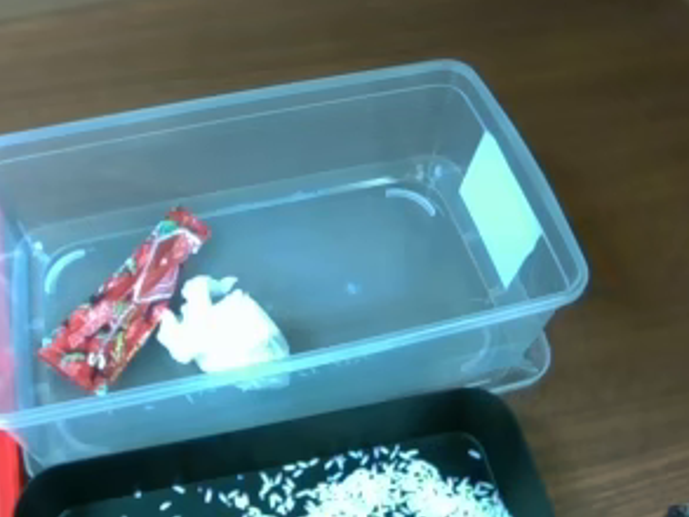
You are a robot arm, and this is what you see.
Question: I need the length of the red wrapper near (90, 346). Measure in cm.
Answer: 12.9

